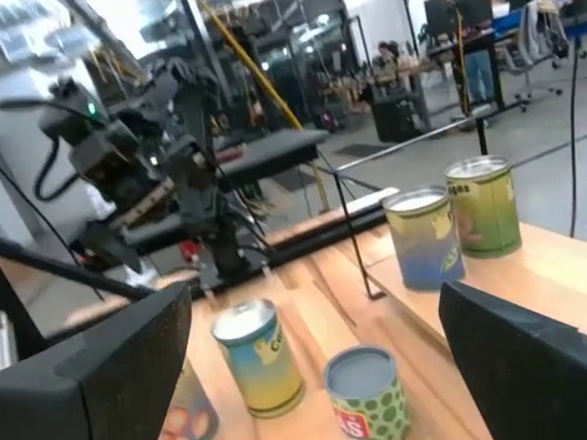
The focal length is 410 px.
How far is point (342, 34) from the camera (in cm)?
441.5
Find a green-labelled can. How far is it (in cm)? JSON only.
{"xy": [363, 384], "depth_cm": 33.2}
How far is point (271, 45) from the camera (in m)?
4.473
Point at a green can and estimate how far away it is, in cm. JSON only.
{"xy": [479, 175], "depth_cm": 42.0}
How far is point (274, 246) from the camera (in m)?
0.780
